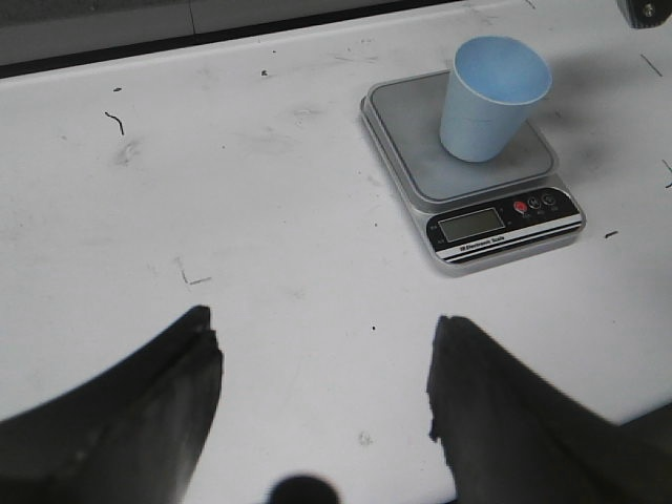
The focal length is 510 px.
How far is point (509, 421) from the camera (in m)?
0.08
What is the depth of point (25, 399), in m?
0.35
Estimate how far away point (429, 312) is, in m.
0.41
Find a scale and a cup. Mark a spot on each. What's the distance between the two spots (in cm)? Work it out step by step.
Scale: pixel (505, 209), depth ≈ 44.6 cm
Cup: pixel (498, 79), depth ≈ 43.5 cm
Offset in the image plane ≈ 10.9 cm
Depth offset = 44.6 - 43.5 = 1.1 cm
Distance = √(offset in the image plane² + depth offset²) = √(10.9² + 1.1²) = 11.0 cm
